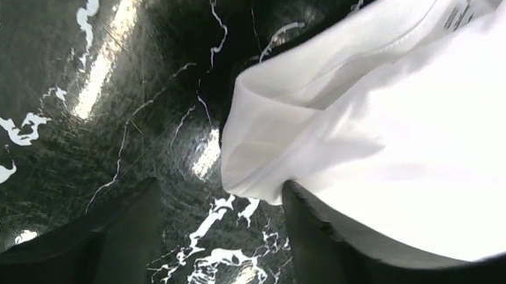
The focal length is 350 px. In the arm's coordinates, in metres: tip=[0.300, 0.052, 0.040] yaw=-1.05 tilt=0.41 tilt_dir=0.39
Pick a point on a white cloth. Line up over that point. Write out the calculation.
White cloth: pixel (381, 113)
Spot straight below the gripper: (218, 163)
Error right in the picture ≈ 0.071 m
Error up in the picture ≈ 0.030 m
Picture right, in the arm's axes = (cos(yaw), sin(yaw)) = (cos(-1.05), sin(-1.05)) = (0.498, -0.867)
Picture up, in the arm's axes = (-sin(yaw), cos(yaw)) = (0.867, 0.498)
Move = error right * picture right + error up * picture up = 0.071 * (0.498, -0.867) + 0.030 * (0.867, 0.498) = (0.061, -0.047) m
Goal = tip + move = (0.300, 0.052) + (0.061, -0.047) = (0.361, 0.005) m
Distance to move = sqrt(0.061^2 + (-0.047)^2) = 0.077 m
Already lined up (within 0.02 m)? 0.077 >= 0.02, so no
